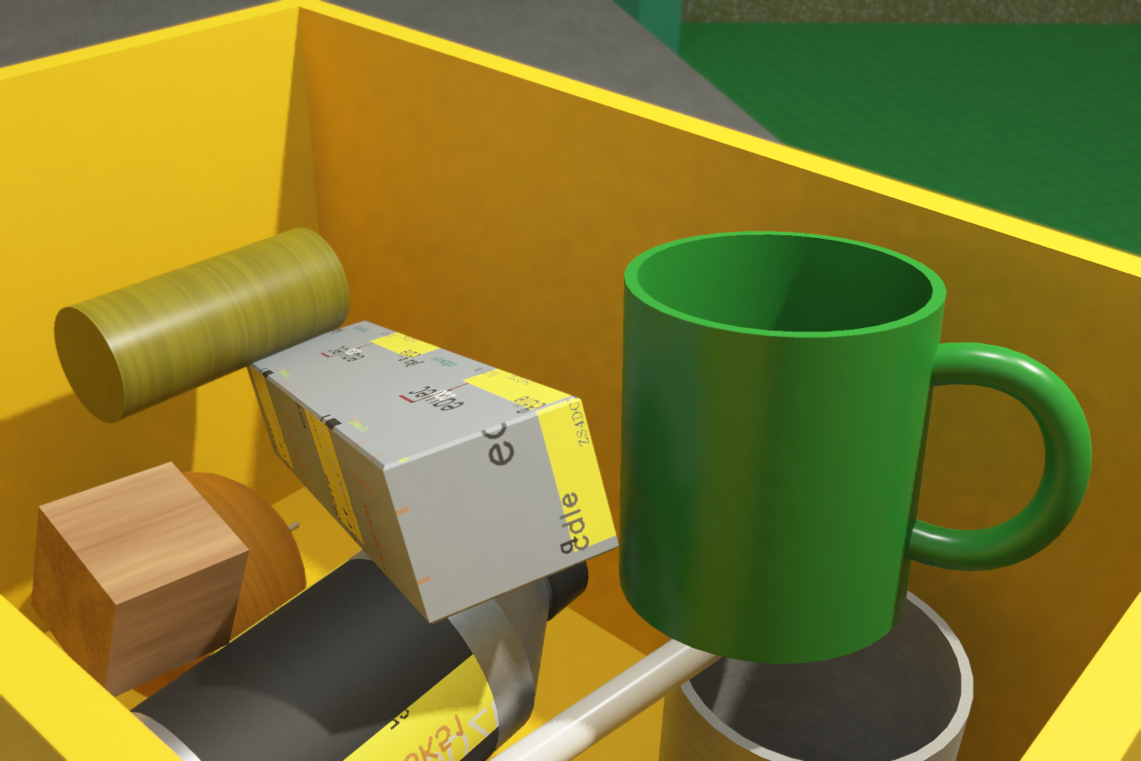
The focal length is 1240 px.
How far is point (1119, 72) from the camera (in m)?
3.137
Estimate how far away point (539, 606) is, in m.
0.332
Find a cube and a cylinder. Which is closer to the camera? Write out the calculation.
Cube: at (136, 576), depth ≈ 26.6 cm
Cylinder: at (199, 323), depth ≈ 39.4 cm
Depths: 26.6 < 39.4
Closer: cube
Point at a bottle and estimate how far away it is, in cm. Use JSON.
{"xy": [365, 676], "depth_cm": 28.6}
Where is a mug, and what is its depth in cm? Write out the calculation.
Location: (803, 442)
Opposite edges: (621, 444), (1091, 453)
Apparent size = √((1091 - 621)² + (453 - 444)²) = 470 px
Actual size ≈ 10.7 cm
Distance = focal length · actual size / apparent size = 1240 · 10.7 / 470 = 28.2 cm
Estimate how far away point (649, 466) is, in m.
0.294
